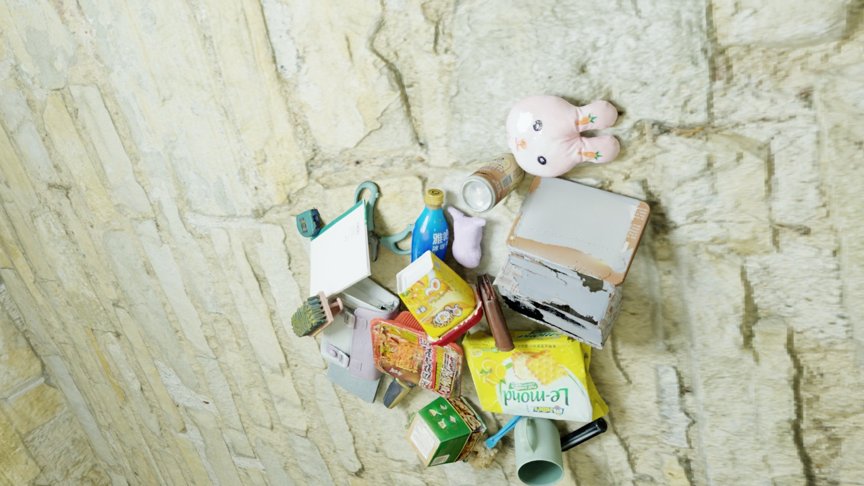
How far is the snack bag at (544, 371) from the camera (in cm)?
108.1
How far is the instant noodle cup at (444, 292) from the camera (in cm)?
104.4
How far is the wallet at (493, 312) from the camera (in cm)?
104.3
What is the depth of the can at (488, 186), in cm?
93.0
